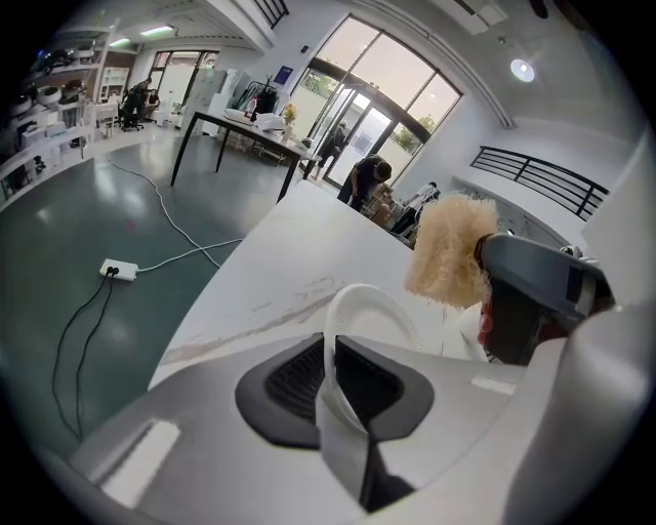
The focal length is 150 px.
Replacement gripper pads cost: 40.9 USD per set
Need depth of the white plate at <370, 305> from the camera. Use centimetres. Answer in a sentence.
I'd say 15.0 centimeters.

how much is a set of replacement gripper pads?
40.9 USD

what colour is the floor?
The floor is a dull green-grey.

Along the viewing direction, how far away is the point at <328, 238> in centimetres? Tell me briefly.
Roughly 25.3 centimeters from the viewpoint.

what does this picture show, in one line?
A gripper's fisheye view of a white plate at a marble-look table, with a bristly scrubber beside it and a large workshop-like room behind.

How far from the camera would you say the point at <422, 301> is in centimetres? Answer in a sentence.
Its depth is about 29.4 centimeters.

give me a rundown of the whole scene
A wide fisheye view from a gripper shows a white marble-look table with a white plate held between dark pads and a tan bristly scrubber on a second grey gripper to the right. Behind it is a big open workspace with a black-legged table, a power strip with cables on the floor and shelving on the left. A few people are in the background, some near the tall windows and glass door.

